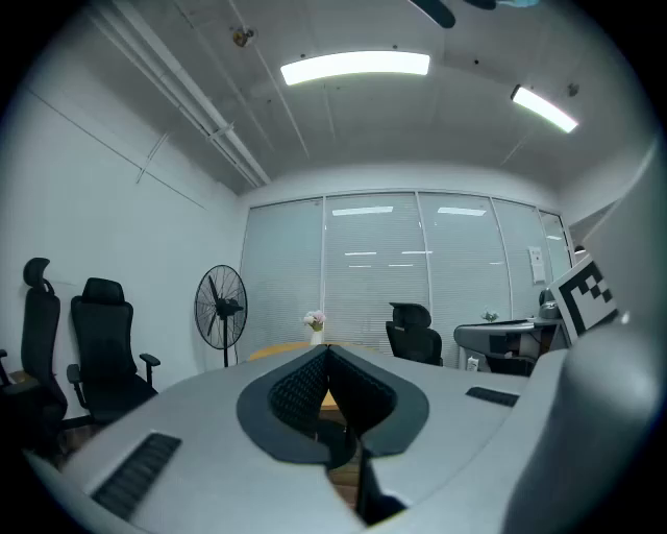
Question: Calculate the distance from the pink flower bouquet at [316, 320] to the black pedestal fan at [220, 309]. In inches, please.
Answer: about 39.6 in

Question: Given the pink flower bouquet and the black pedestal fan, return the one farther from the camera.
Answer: the black pedestal fan

